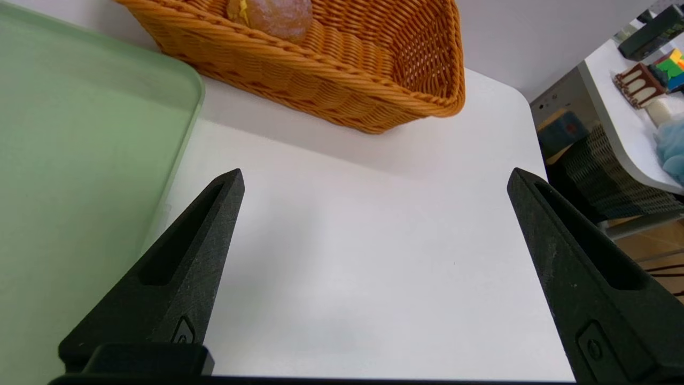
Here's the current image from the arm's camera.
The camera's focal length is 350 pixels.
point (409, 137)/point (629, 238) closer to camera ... point (409, 137)
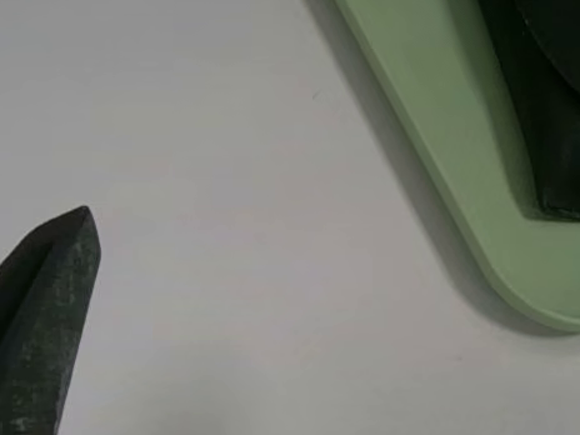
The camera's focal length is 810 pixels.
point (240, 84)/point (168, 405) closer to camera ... point (168, 405)
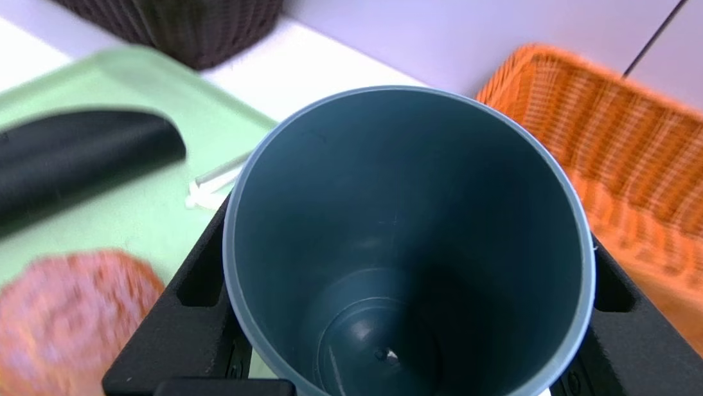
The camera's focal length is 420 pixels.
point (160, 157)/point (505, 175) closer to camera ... point (505, 175)
